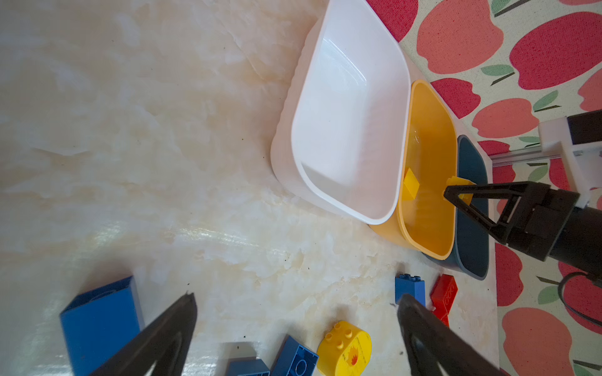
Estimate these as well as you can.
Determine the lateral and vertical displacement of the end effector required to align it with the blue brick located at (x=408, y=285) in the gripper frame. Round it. Aligning the claw with the blue brick located at (x=408, y=285) in the end effector's frame takes 7 inches to the right and 8 inches down.
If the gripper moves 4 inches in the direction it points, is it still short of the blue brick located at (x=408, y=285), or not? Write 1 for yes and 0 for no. 1
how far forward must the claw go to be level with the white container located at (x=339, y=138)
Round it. 9 inches along the approach axis.
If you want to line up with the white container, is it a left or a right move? Right.
